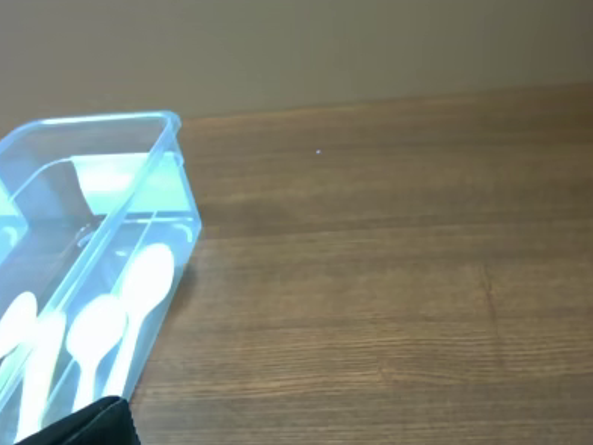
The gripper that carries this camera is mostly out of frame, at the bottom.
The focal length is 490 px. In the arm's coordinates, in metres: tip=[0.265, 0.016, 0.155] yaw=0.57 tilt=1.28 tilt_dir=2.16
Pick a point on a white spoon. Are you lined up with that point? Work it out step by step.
White spoon: pixel (150, 274)
Where the gripper would land if it went straight down: below the image
Offset right in the image ~ -0.174 m
Offset up in the image ~ 0.204 m
Image right, in the arm's axes = (cos(yaw), sin(yaw)) = (cos(0.57), sin(0.57)) = (0.842, 0.540)
Image up, in the arm's axes = (-sin(yaw), cos(yaw)) = (-0.540, 0.842)
Move = offset right * image right + offset up * image up = -0.174 * (0.842, 0.540) + 0.204 * (-0.540, 0.842) = (-0.257, 0.078) m
Goal = tip + move = (0.265, 0.016) + (-0.257, 0.078) = (0.008, 0.094) m
Distance to move = sqrt((-0.257)**2 + 0.078**2) = 0.269 m
Lined up (within 0.02 m)? 0.269 >= 0.02, so no
